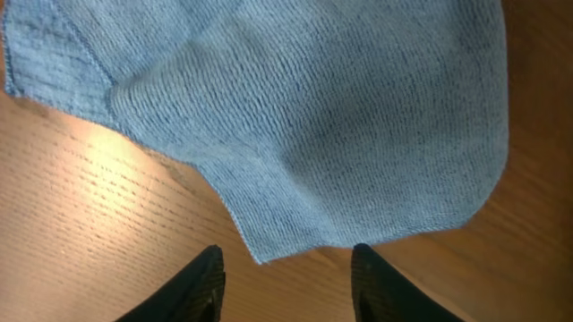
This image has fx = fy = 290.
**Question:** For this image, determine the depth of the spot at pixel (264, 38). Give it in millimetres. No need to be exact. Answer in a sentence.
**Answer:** Judging by eye, the spot at pixel (264, 38) is 119 mm from the camera.

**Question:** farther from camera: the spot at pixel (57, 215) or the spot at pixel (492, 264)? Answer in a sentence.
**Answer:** Of the spot at pixel (57, 215) and the spot at pixel (492, 264), the one sitting further away is the spot at pixel (492, 264).

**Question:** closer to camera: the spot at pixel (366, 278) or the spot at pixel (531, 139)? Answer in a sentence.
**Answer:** Of the spot at pixel (366, 278) and the spot at pixel (531, 139), the shallower in depth is the spot at pixel (366, 278).

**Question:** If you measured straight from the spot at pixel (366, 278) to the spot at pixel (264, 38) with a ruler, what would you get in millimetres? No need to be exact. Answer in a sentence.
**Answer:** The direct distance between the spot at pixel (366, 278) and the spot at pixel (264, 38) works out to 97 mm.

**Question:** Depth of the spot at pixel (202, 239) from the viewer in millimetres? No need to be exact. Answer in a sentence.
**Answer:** Relative to the camera, the spot at pixel (202, 239) sits at a depth of 172 mm.

